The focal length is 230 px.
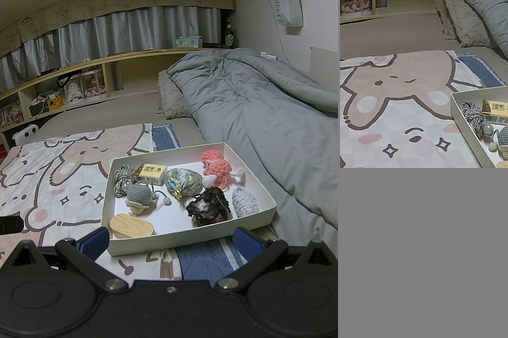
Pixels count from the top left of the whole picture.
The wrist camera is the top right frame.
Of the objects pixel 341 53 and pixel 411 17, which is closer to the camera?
pixel 341 53

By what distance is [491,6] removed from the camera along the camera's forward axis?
0.84 metres

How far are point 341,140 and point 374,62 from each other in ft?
1.11

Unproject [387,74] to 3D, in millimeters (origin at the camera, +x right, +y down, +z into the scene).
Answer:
(-104, -30, 641)

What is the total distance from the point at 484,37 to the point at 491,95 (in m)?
0.47

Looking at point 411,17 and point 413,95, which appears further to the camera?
point 411,17

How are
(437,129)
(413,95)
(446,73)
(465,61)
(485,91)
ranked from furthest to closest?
(465,61) → (446,73) → (413,95) → (485,91) → (437,129)

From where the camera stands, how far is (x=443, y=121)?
1.526ft

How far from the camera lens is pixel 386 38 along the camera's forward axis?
93.7 centimetres

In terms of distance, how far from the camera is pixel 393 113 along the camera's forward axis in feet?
1.59

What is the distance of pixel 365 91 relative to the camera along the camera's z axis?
0.56m

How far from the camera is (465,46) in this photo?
900 mm

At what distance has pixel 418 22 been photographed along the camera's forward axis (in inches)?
43.99

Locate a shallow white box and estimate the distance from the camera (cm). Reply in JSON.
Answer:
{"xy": [484, 163], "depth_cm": 33.2}

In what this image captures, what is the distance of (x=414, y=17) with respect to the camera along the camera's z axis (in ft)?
3.85

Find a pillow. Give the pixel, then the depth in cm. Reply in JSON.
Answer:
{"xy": [461, 18], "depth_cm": 94.0}

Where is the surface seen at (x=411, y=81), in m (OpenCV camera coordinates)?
(-0.034, -0.006, 0.603)

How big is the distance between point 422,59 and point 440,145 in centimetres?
35.6

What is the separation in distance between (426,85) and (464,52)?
12.47 inches
